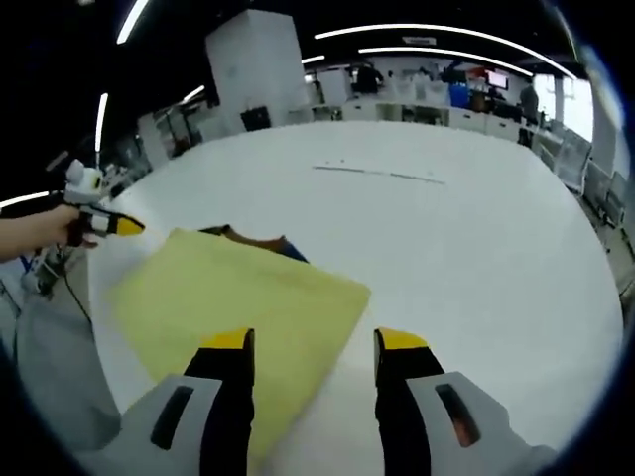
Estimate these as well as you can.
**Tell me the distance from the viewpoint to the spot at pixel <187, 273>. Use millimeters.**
253 mm.

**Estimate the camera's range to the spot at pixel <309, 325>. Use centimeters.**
16.9 cm.

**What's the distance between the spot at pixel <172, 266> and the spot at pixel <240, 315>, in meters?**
0.172 m.

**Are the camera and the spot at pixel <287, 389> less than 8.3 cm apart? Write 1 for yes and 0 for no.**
0

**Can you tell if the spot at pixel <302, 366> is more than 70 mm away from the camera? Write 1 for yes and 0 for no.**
1

